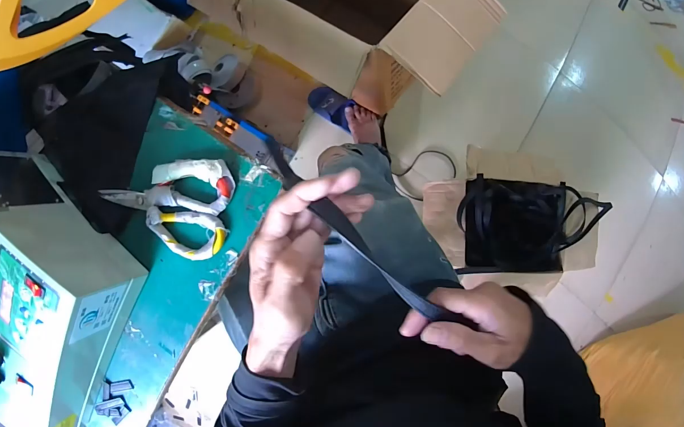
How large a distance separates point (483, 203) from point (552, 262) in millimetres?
274

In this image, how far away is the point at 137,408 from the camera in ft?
1.335

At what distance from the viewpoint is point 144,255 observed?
15.35 inches

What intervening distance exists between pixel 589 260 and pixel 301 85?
1.004 meters

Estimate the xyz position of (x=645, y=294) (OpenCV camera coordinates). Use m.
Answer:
(1.124, 0.280, 0.891)

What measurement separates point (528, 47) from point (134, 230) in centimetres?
121.5

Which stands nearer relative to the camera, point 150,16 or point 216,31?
point 150,16

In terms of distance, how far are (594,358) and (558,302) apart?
254 millimetres

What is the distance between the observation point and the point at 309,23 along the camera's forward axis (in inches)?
21.19

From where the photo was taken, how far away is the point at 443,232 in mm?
763

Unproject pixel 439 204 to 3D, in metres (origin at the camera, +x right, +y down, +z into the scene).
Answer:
(0.219, -0.020, 0.765)

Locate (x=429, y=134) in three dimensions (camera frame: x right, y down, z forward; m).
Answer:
(0.266, -0.239, 1.018)

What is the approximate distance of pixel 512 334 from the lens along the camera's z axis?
229 mm

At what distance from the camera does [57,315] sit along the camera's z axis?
25.8cm

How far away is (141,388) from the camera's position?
403mm

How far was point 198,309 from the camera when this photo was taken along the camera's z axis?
38.4cm

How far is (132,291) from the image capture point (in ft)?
1.296

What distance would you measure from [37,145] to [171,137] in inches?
10.90

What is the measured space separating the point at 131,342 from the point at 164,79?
1.199ft
